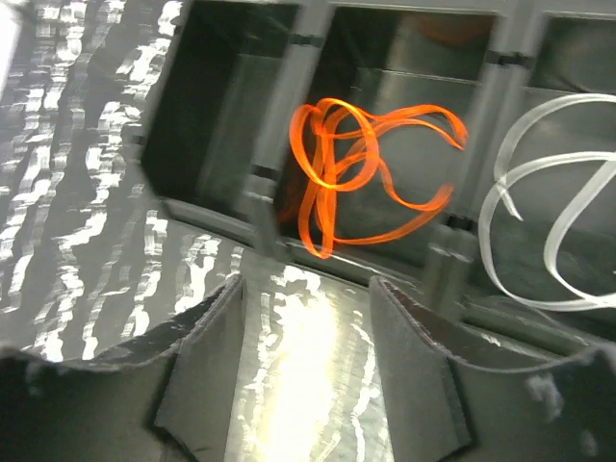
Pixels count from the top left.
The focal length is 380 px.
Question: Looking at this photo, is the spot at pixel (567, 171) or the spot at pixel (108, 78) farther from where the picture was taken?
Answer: spot at pixel (108, 78)

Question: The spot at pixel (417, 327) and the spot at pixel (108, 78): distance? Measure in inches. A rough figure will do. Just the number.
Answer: 18

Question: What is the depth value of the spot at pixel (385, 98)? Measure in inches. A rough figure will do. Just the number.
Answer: 12

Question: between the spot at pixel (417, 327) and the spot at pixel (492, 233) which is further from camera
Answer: spot at pixel (492, 233)

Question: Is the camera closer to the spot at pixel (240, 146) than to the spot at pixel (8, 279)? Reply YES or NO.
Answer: YES

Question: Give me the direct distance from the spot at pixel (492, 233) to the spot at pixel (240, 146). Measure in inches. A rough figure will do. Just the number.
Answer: 9

